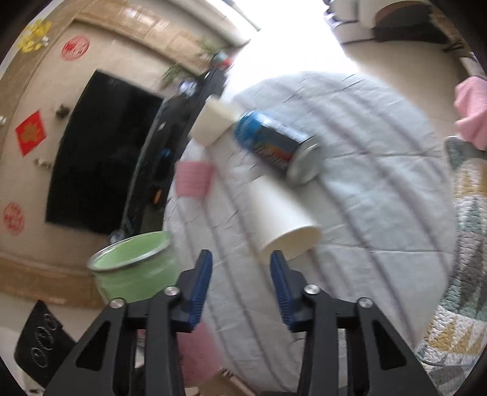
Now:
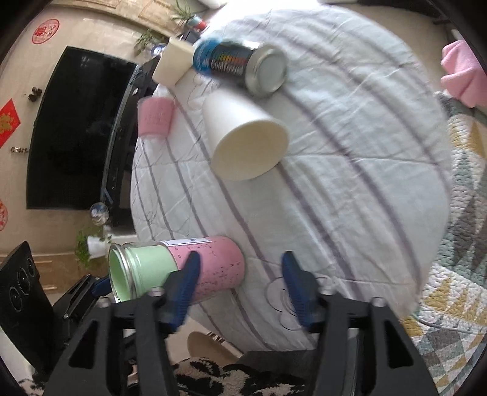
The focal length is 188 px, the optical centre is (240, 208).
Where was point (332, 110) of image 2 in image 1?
[360, 206]
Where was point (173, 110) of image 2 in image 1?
[211, 174]
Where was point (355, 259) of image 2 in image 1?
hidden
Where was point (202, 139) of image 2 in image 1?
[240, 212]
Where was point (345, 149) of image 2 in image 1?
[367, 242]
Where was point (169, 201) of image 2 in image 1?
hidden
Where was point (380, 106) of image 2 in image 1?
[401, 202]
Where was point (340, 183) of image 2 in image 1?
[358, 271]
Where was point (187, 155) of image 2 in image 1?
[224, 224]
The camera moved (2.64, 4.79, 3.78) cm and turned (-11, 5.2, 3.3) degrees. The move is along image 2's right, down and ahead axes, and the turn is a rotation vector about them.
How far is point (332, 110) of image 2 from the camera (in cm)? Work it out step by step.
Match in image 1: (360, 206)
Lens distortion: too large to triangulate
Estimated depth ≈ 14.5 cm
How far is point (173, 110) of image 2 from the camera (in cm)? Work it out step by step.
Match in image 1: (211, 174)
Lens distortion: too large to triangulate
Estimated depth ≈ 29.3 cm
